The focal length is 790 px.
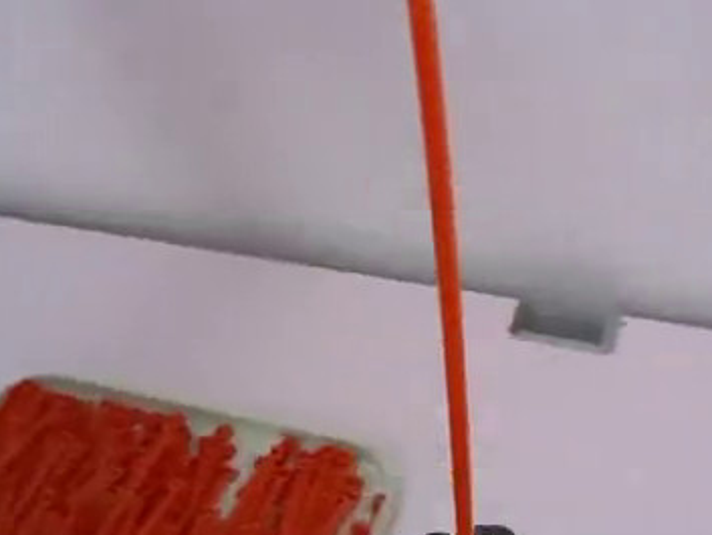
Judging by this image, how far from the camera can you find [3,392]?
0.52 metres

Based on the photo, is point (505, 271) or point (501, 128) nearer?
point (501, 128)

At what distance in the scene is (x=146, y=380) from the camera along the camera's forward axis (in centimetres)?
51.5

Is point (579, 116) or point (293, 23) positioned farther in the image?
point (293, 23)

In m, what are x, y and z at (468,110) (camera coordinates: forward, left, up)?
(0.436, -0.063, 0.087)

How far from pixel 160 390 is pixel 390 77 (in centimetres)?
23.7

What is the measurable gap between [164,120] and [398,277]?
0.19 m

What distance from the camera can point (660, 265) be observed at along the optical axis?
18.06 inches

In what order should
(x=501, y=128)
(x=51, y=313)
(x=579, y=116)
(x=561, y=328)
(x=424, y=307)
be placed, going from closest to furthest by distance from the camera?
(x=579, y=116) < (x=501, y=128) < (x=561, y=328) < (x=424, y=307) < (x=51, y=313)

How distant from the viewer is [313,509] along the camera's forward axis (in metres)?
0.42

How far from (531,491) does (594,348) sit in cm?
10.3

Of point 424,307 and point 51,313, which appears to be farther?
point 51,313

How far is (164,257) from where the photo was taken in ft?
1.95

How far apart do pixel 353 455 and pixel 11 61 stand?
350 millimetres

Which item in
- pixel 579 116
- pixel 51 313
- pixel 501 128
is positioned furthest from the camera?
pixel 51 313

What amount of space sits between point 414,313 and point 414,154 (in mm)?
104

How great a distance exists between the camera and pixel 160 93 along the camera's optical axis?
1.722ft

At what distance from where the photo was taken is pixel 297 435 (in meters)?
0.45

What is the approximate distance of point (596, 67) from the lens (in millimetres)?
386

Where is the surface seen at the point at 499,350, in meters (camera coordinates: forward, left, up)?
(0.477, -0.088, -0.051)

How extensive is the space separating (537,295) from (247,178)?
21.0cm

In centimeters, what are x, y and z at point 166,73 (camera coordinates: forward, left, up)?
(50.9, 11.5, 11.9)

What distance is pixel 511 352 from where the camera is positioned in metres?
0.47
